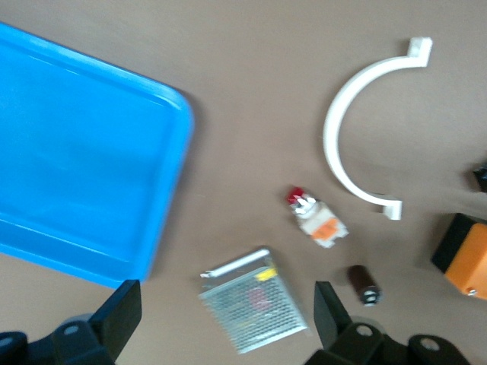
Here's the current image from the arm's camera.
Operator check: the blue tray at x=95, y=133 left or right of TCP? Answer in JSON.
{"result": "left"}
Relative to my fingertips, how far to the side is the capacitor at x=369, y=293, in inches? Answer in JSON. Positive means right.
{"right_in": 6.3}
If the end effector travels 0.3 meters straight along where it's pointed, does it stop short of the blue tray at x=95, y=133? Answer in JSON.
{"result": false}
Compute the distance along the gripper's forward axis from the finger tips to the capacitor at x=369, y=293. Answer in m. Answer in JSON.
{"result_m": 0.184}
